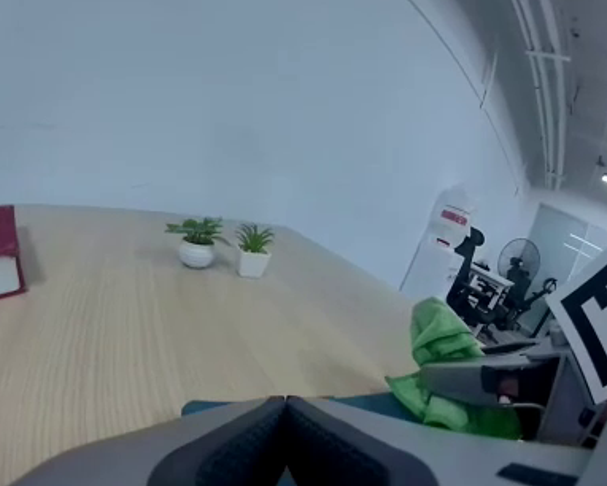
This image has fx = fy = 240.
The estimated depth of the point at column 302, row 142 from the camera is 0.98m.
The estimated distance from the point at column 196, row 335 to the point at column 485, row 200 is 3.07m.
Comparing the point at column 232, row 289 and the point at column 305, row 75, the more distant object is the point at column 305, row 75.
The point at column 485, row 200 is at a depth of 2.37m.
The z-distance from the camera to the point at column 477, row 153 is 1.98m.
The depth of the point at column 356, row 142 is 1.15m.
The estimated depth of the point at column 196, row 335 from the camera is 0.22m.
